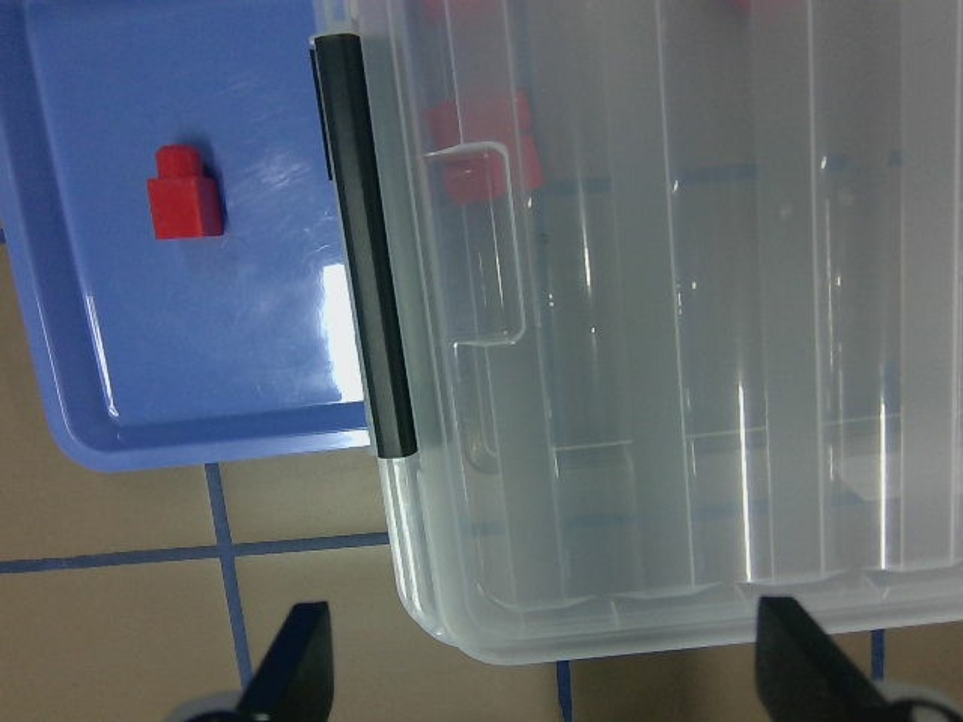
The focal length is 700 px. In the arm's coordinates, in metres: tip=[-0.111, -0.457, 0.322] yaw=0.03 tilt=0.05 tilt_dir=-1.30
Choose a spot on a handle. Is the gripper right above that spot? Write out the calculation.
Handle: at (339, 66)
Spot straight below the gripper: (500, 371)
Gap right in the picture ≈ -0.065 m
Gap up in the picture ≈ 0.155 m
Picture right, in the arm's axes = (cos(yaw), sin(yaw)) = (cos(0.03), sin(0.03)) = (1.000, 0.030)
Picture up, in the arm's axes = (-sin(yaw), cos(yaw)) = (-0.030, 1.000)
Move = gap right × picture right + gap up × picture up = -0.065 × (1.000, 0.030) + 0.155 × (-0.030, 1.000) = (-0.070, 0.153) m
New position = tip + move = (-0.111, -0.457) + (-0.070, 0.153) = (-0.181, -0.304) m
Length of the move = √((-0.070)² + 0.153²) = 0.168 m
Lined up (within 0.02 m)? 0.168 ≥ 0.02, so no
